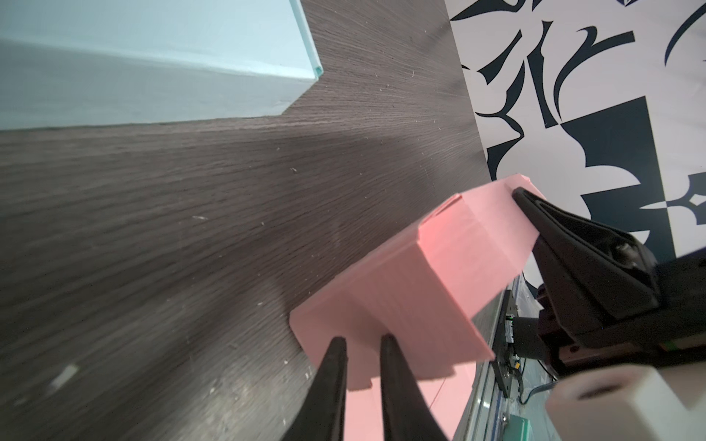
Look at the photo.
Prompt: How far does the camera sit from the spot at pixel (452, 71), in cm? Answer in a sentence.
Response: The z-distance from the camera to the spot at pixel (452, 71) is 51.5 centimeters.

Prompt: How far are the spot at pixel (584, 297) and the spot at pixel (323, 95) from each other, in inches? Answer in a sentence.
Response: The actual distance between the spot at pixel (584, 297) and the spot at pixel (323, 95) is close to 8.1 inches.

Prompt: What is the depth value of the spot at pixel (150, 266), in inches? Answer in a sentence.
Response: Looking through the camera, the spot at pixel (150, 266) is about 3.9 inches away.

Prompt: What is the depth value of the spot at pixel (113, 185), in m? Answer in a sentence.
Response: From the viewpoint of this photo, the spot at pixel (113, 185) is 0.094 meters away.

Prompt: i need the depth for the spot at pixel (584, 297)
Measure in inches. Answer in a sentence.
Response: The z-distance from the camera to the spot at pixel (584, 297) is 5.3 inches.

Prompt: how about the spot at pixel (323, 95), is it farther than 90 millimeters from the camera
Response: Yes.

